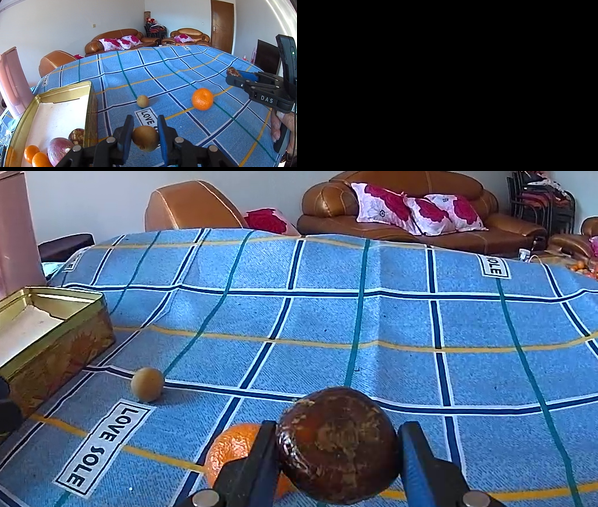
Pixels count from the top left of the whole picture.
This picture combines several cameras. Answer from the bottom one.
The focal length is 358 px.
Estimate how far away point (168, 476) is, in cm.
18.6
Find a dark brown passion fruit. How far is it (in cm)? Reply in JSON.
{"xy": [338, 443], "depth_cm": 10.3}
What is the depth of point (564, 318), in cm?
32.2
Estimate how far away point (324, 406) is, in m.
0.111
